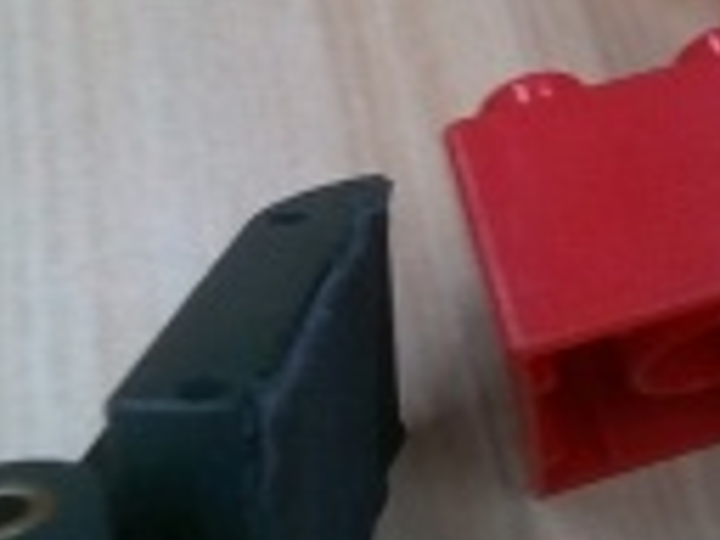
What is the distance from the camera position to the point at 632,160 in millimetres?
84

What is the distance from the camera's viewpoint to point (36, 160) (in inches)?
5.19

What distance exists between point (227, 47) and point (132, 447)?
0.073 meters

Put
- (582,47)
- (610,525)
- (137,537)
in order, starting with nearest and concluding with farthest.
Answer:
(137,537), (610,525), (582,47)

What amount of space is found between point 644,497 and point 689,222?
3.3cm

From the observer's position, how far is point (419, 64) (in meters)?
0.129

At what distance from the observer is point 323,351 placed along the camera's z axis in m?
0.076

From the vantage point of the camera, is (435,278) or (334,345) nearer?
(334,345)

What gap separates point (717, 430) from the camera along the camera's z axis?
104 millimetres

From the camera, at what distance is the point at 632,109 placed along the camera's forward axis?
86mm

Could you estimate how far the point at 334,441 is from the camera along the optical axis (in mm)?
79

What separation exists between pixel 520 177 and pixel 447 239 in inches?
1.35

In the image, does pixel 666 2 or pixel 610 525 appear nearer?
pixel 610 525

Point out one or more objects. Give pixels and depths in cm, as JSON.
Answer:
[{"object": "red brick", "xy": [705, 244], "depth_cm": 8.0}]

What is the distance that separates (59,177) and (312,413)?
64 millimetres

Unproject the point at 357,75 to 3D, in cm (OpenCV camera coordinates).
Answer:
(0.0, -2.0, 13.0)

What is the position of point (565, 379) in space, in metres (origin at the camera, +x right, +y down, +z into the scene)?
(0.017, 0.009, 0.101)

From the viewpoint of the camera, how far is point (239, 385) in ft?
0.225
